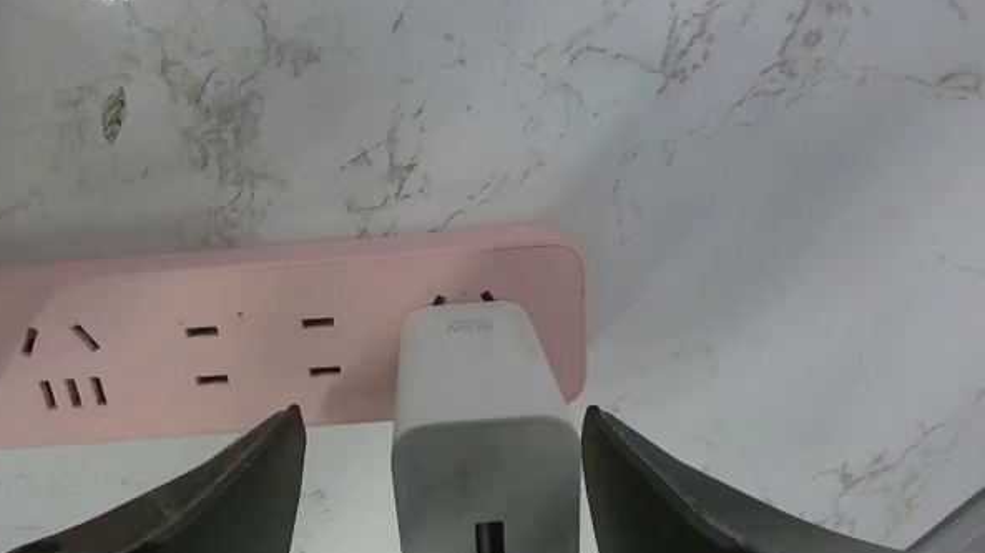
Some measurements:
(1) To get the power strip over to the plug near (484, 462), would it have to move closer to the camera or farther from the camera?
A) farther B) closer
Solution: B) closer
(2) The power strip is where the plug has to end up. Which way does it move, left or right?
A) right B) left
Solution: B) left
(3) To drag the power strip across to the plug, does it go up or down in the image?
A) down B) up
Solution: A) down
